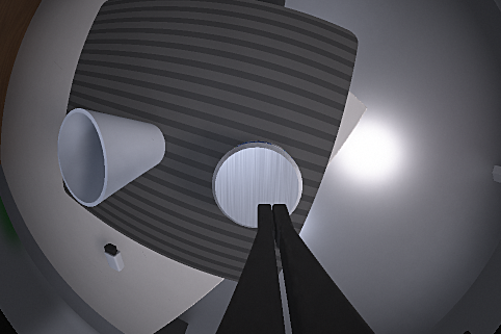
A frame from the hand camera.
Prompt: Give the sideways, vertical and forward/back distances from the fingertips to the spot at (326, 73). Report lengths in centimetres.
Response: 6.6cm to the right / 12.0cm up / 7.3cm forward.

Prompt: How far do the fingertips need to slide left or right to match up with the cup? Report lengths in centimetres.
Response: 11.0cm to the left.

Prompt: How far from the tips of my gripper is the can? Report lengths in centimetres.
Response: 4.3cm.

Prompt: Should the hand be moved left or right to match up with the plug?
Response: Left.

Prompt: Determine the left-right offset of the spot at (289, 105) from the fingertips. Report lengths in centimetres.
Response: 2.3cm to the right.

Prompt: Which one, up or down in the camera frame, makes the tool point straight at the cup?
Response: Up.

